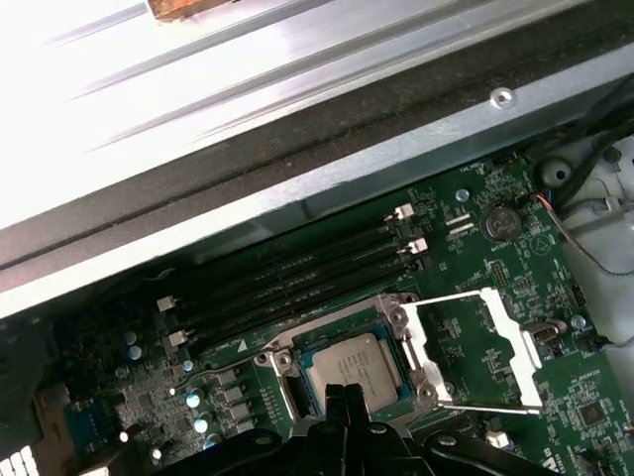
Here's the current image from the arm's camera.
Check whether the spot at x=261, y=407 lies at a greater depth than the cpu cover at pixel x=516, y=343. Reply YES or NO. YES
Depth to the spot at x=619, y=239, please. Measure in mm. about 247 millimetres
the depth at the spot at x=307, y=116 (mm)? about 85 millimetres
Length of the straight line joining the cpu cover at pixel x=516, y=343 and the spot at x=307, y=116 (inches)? about 5.9 inches
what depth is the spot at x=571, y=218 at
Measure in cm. about 25.2 centimetres
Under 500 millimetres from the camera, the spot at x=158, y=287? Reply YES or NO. YES
